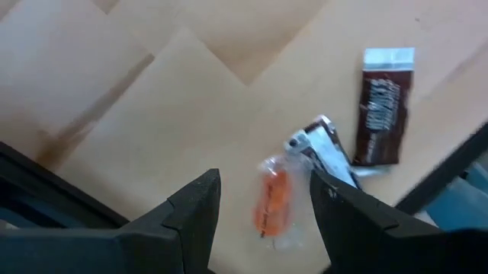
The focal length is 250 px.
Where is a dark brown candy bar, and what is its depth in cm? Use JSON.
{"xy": [389, 62], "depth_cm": 13.6}
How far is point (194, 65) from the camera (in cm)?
12.2
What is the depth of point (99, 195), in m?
0.137
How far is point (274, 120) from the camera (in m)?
0.139
